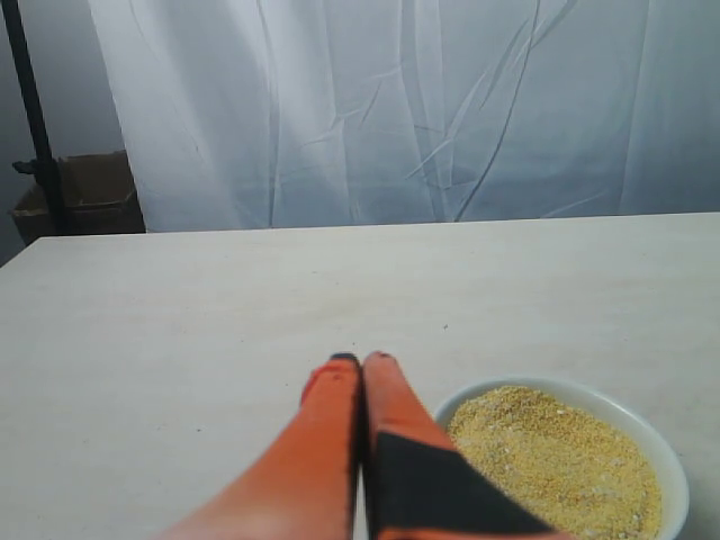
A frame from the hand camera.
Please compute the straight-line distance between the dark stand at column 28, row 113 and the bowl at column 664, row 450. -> 835 millimetres
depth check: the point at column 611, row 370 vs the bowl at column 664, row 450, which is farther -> the point at column 611, row 370
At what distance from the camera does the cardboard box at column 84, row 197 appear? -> 979 millimetres
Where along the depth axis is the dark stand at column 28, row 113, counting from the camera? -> 776 millimetres
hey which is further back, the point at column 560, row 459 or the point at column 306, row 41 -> the point at column 306, row 41
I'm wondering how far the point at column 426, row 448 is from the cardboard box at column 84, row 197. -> 1029 millimetres
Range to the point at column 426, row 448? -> 81 millimetres
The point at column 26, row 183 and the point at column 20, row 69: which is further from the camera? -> the point at column 26, row 183
